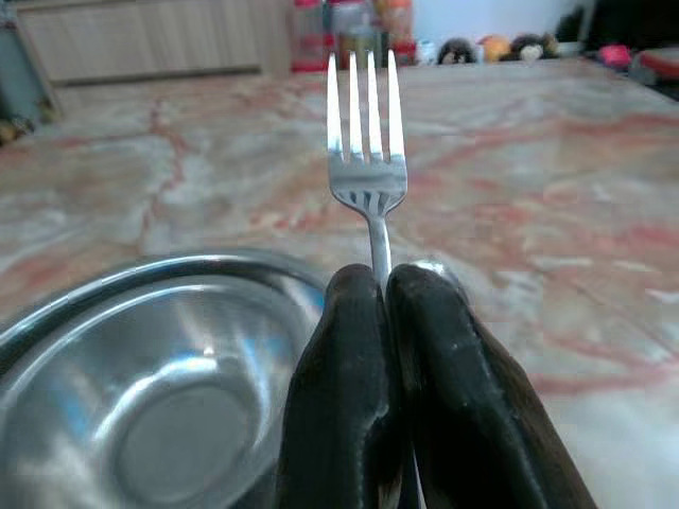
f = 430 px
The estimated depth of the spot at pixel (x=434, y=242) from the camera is 27.1 cm.
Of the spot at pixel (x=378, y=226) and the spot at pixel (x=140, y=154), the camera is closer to the spot at pixel (x=378, y=226).
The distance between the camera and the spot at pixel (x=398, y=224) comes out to 29.2 cm.
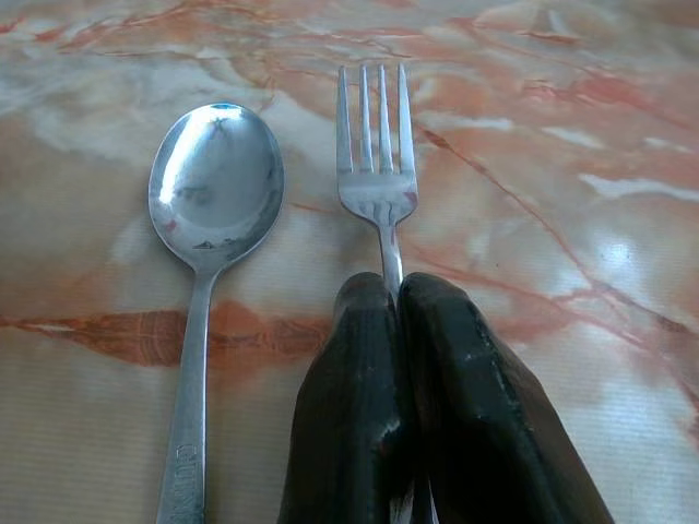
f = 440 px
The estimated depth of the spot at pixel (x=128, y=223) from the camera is 12.3 cm.
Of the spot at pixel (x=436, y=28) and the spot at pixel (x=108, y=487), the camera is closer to the spot at pixel (x=108, y=487).
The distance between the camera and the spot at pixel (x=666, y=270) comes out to 11.9 cm.
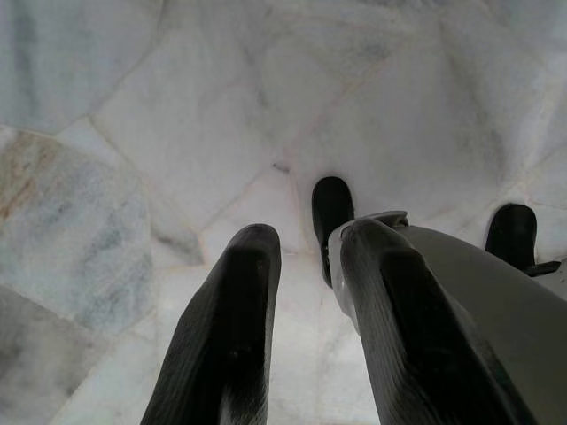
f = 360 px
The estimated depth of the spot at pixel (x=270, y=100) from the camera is 63.3 cm.
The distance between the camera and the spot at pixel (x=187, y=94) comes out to 64.7 cm.
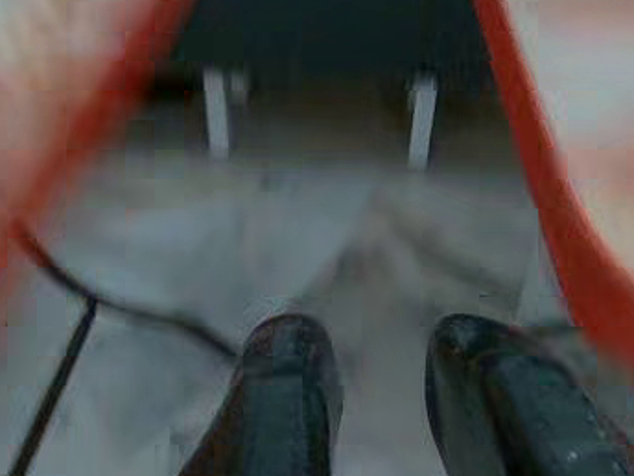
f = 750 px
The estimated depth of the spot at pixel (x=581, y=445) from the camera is 6.6 cm.
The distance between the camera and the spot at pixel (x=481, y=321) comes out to 9.1 cm.
